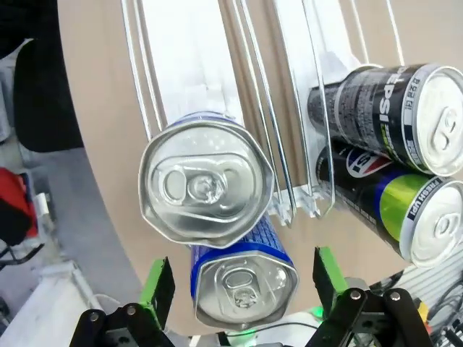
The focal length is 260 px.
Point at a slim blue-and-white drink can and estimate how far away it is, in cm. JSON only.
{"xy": [242, 254], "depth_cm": 10.4}
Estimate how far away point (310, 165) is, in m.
0.241
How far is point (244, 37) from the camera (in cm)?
20.3
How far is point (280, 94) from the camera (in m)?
0.221
